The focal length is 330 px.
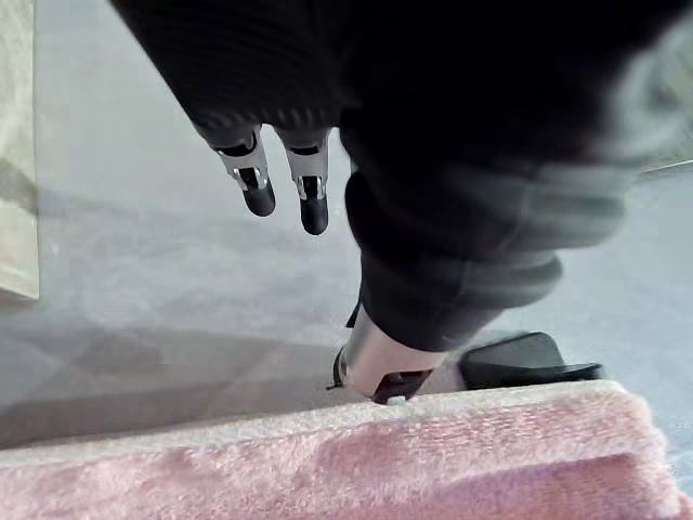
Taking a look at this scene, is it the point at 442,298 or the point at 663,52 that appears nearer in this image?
the point at 663,52

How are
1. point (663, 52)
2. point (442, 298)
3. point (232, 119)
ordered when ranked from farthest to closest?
point (232, 119)
point (442, 298)
point (663, 52)

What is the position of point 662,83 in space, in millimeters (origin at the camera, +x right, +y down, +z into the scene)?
(46, -28, 49)

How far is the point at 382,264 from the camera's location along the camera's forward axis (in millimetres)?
71

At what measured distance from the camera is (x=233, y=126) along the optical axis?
0.304ft

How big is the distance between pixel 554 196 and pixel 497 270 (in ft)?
0.05

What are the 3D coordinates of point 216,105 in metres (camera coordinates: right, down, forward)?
(-0.035, -0.041, 0.082)

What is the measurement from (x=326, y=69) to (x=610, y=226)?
2.50 inches

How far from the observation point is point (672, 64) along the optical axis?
5.0cm

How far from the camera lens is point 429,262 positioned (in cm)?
6.5

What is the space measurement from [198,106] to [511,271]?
0.08 m

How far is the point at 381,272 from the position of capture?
0.239 feet

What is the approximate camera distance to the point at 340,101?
6.6 centimetres

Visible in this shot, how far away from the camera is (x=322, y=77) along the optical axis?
67 millimetres

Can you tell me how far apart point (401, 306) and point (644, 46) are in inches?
2.20

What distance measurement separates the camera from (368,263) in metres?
0.08

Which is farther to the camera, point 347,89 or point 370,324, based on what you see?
point 370,324

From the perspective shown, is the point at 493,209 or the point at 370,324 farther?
the point at 370,324

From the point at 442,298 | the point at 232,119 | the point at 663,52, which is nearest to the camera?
the point at 663,52

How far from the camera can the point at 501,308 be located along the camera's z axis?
0.07 meters

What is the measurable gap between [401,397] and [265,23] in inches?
3.93

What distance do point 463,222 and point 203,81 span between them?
6.5cm

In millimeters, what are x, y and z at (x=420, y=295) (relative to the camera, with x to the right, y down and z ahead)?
(14, 5, 69)
